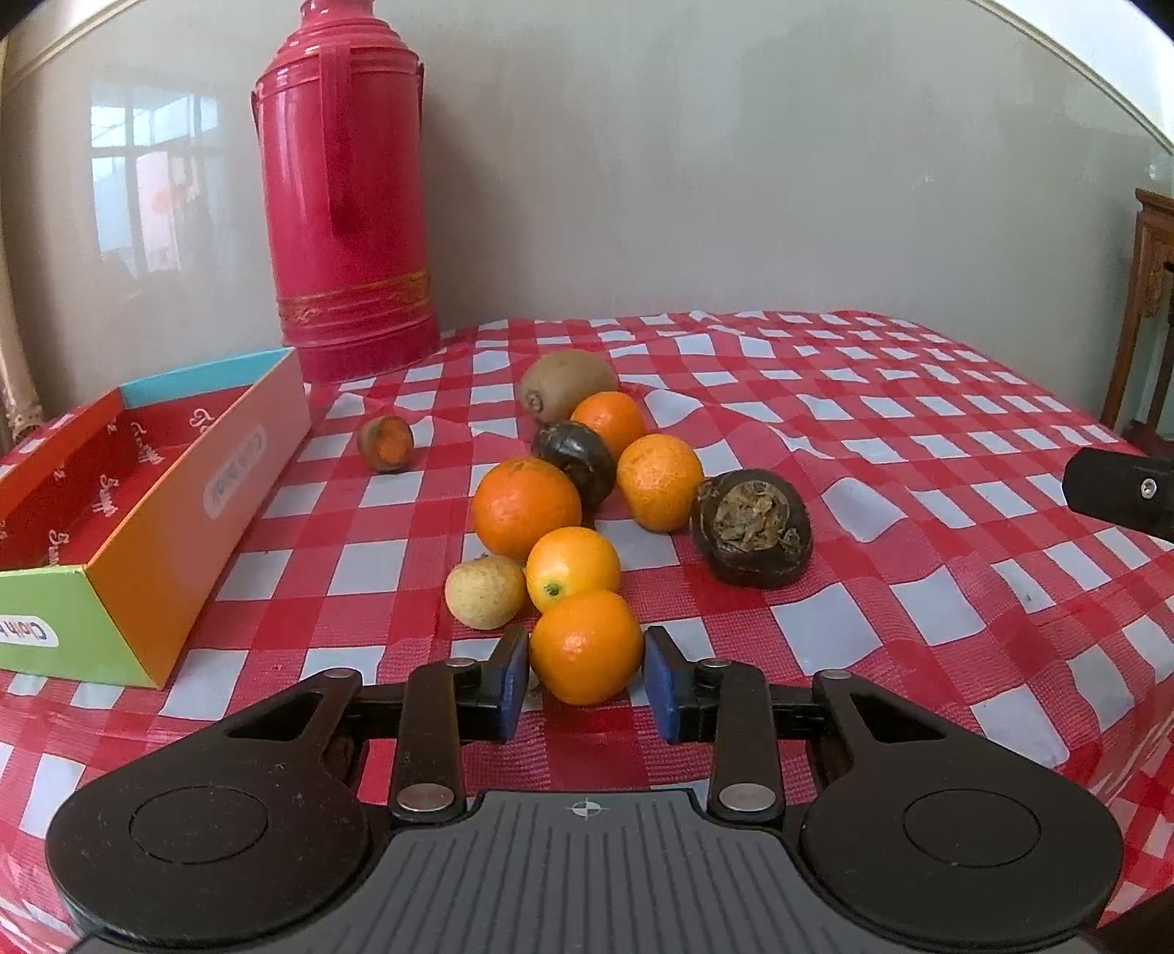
7 centimetres wide hole, the orange located at (588, 641) pass or not yep
Quick one: is the small pale fruit located at (486, 588) under 4 centimetres wide? yep
How distant is the orange located at (588, 641) from the kiwi located at (560, 379) (centimetres)? Roughly is fine. Say it as you would aloud. nineteen centimetres
which is nearer, the orange located at (588, 641) or the kiwi located at (560, 379) the orange
